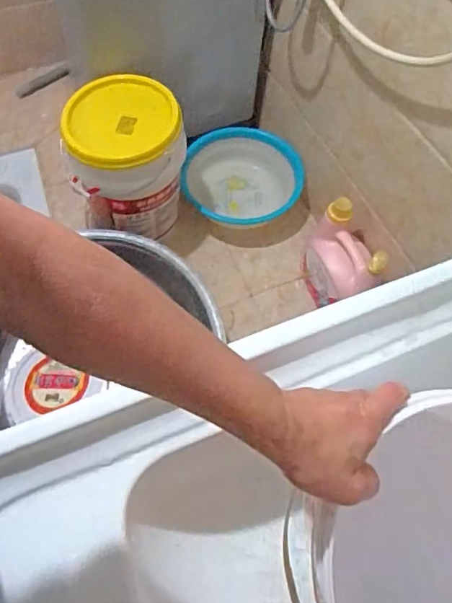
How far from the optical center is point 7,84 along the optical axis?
59.63 inches

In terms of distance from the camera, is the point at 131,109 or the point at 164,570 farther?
the point at 131,109

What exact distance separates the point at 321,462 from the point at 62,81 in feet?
4.998

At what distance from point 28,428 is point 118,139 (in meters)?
0.761

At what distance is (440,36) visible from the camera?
0.811 m

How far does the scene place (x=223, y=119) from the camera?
1.494 m

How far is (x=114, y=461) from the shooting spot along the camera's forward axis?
51.9 centimetres

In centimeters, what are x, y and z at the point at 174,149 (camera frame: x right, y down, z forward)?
(-11.6, -34.3, 107.5)

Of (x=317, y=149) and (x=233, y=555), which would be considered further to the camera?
(x=317, y=149)

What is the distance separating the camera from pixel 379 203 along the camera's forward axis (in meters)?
1.174

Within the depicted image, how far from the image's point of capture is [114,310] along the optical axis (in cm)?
31.5

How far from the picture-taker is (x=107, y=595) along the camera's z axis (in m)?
0.496

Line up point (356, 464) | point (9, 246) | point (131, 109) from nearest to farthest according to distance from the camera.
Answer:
point (9, 246)
point (356, 464)
point (131, 109)

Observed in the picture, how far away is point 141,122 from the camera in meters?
1.090

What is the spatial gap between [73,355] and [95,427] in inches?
7.42

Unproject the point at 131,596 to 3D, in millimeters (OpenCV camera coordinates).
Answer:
(-84, 236, 501)

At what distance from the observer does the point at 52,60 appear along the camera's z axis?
1467mm

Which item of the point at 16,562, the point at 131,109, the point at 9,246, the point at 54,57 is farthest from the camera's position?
the point at 54,57

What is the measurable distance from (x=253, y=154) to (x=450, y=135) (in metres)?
0.651

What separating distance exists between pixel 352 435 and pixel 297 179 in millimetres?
1112

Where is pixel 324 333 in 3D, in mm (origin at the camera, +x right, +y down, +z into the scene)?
(100, 24, 562)

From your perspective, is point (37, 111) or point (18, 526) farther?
point (37, 111)

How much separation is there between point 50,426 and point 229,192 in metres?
1.117
